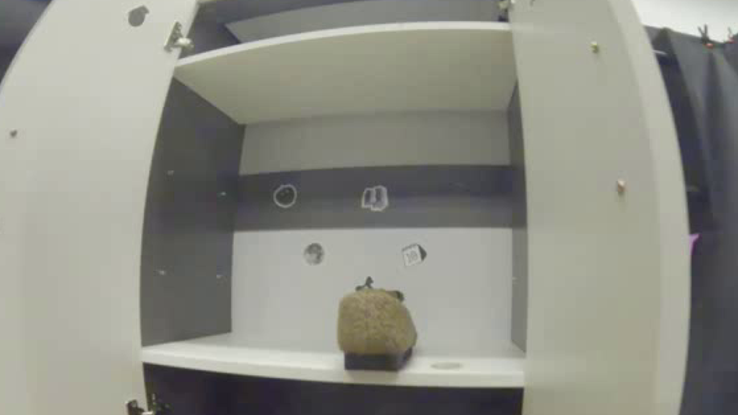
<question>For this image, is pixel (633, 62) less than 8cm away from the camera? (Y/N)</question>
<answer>N</answer>
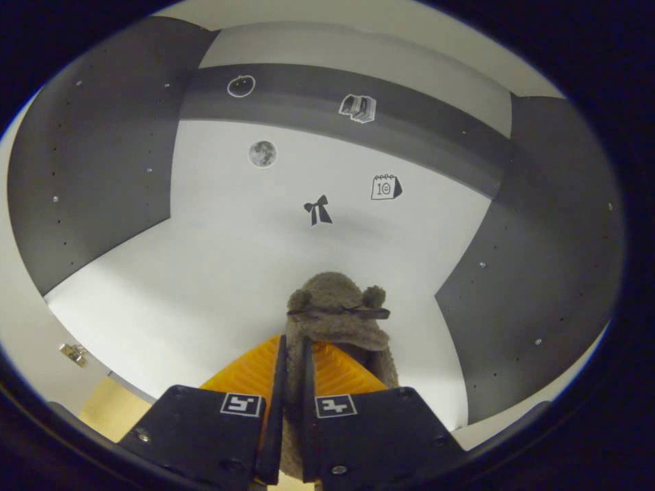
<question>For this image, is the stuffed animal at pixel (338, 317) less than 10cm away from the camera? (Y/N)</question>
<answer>N</answer>
